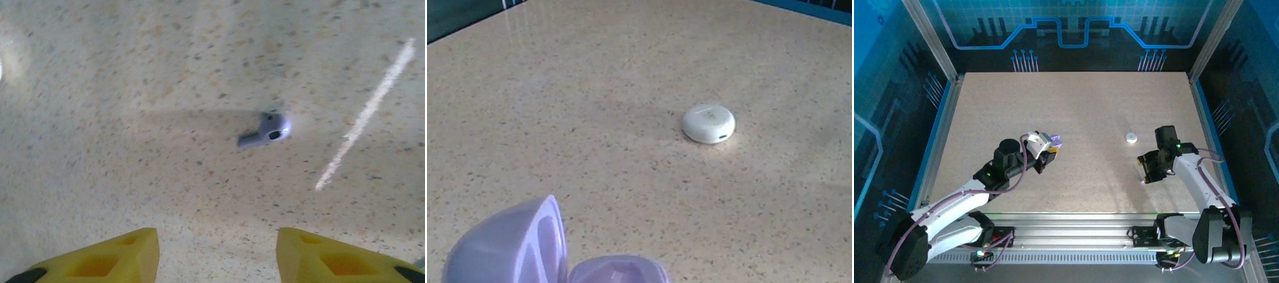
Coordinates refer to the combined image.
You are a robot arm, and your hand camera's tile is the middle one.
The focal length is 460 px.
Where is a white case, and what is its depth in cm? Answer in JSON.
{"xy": [709, 123], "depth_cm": 42.9}
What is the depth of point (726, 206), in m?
0.377
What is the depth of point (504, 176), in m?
0.411
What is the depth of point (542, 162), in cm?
42.3
